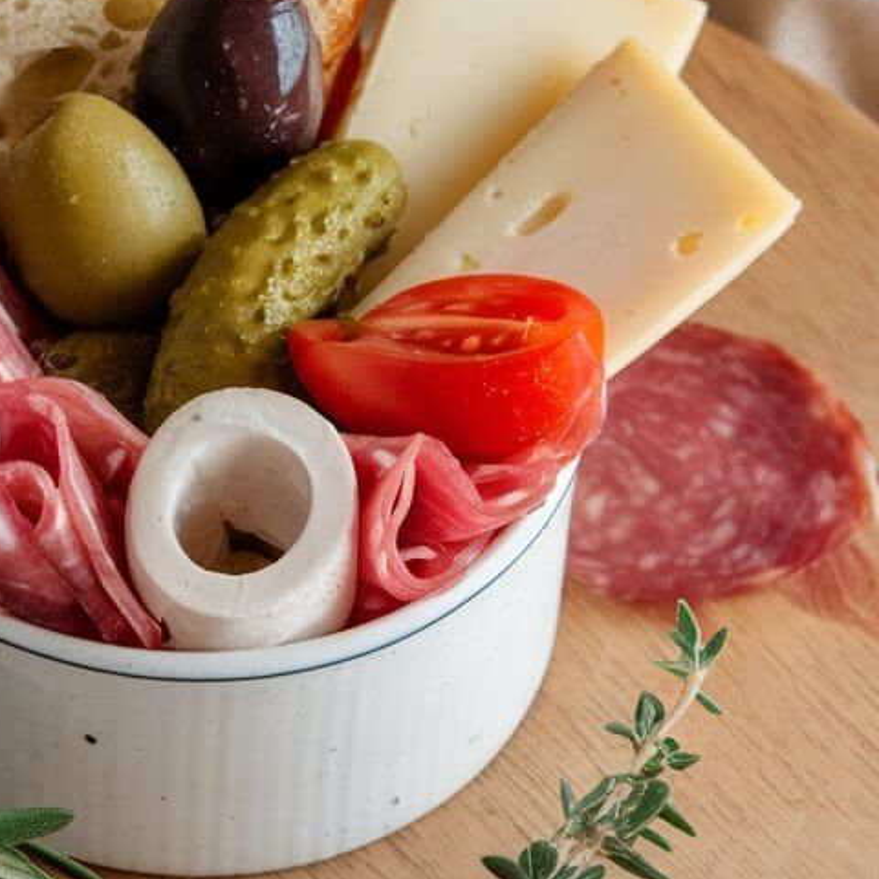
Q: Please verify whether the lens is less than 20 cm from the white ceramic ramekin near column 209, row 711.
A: No
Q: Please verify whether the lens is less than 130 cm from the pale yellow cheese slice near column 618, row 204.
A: Yes
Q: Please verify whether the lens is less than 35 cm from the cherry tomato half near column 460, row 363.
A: No
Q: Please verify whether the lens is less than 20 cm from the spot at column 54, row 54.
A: No
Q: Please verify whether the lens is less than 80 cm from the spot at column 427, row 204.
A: Yes
